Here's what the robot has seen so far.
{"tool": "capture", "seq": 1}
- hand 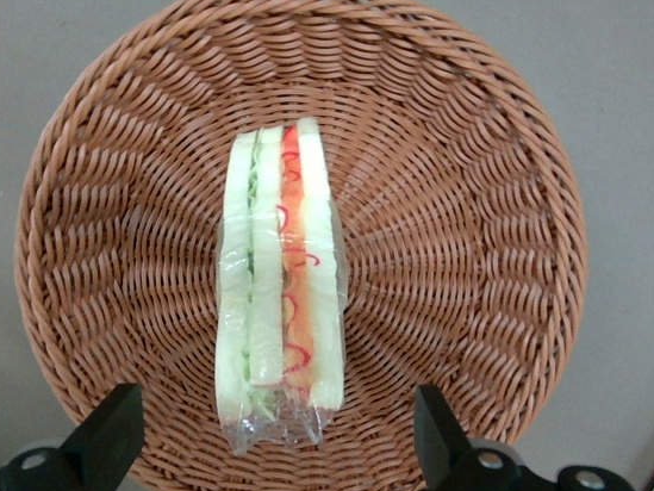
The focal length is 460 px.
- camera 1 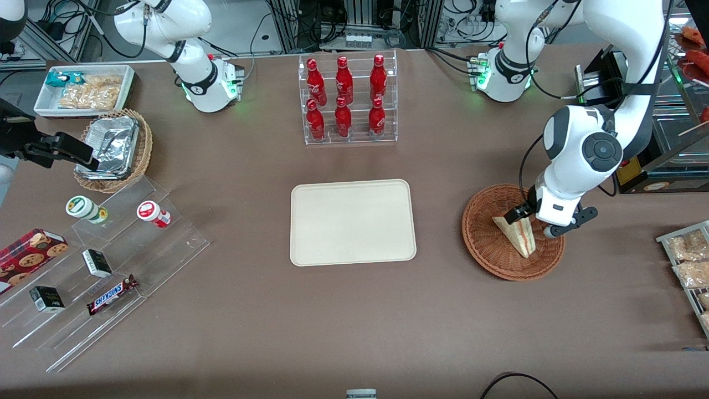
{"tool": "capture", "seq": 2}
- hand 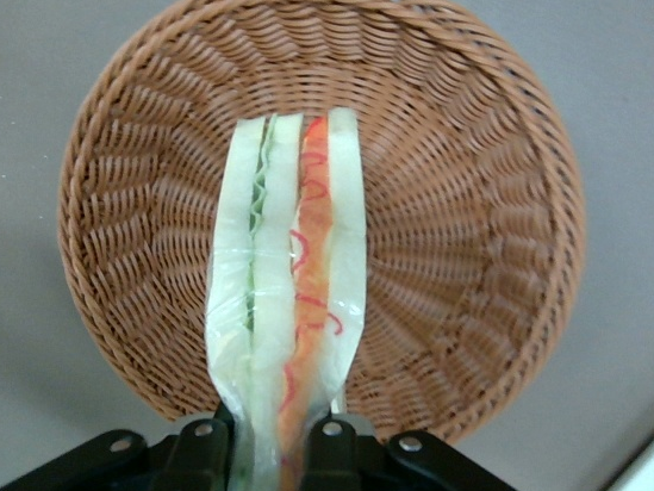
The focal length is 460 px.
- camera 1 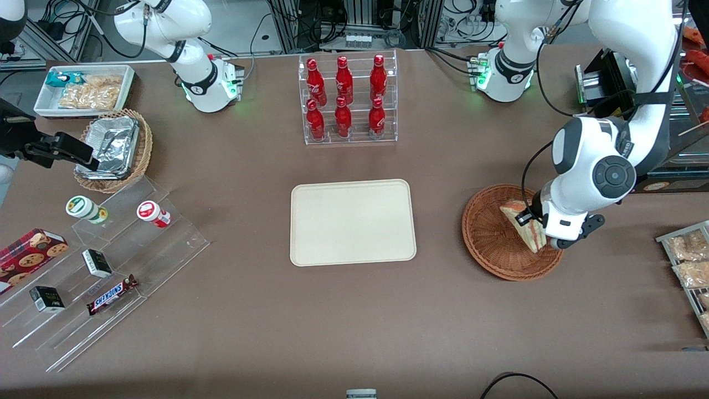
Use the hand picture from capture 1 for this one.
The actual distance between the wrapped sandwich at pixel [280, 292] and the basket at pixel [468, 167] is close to 14.1 centimeters.
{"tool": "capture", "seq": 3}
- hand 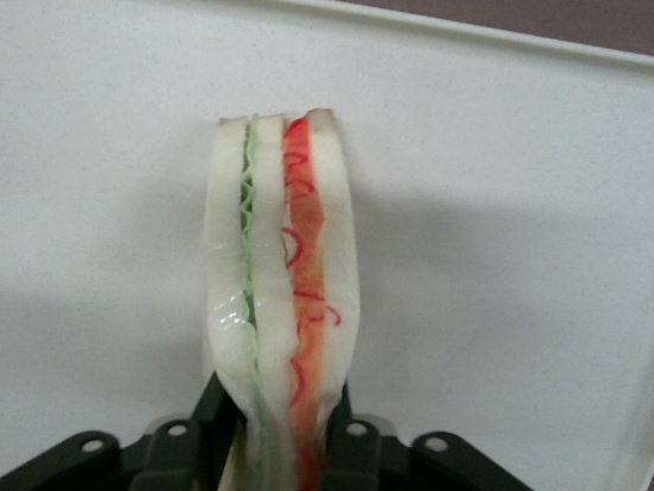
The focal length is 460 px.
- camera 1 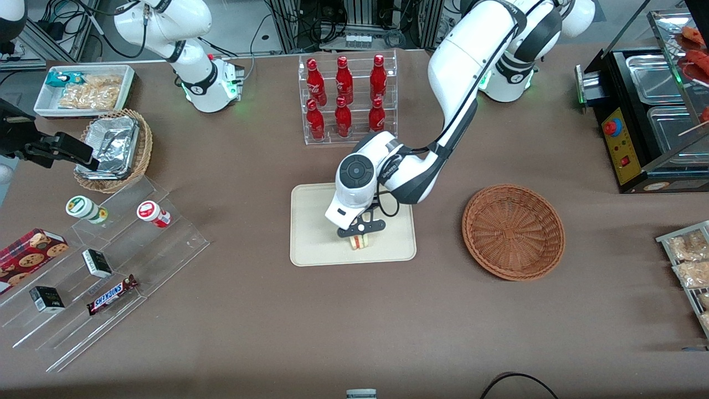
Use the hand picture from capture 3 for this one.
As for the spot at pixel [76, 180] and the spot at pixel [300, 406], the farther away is the spot at pixel [76, 180].
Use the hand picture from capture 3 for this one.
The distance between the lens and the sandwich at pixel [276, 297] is 13.2 centimeters.
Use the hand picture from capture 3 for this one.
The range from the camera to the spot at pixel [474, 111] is 19.7 centimeters.
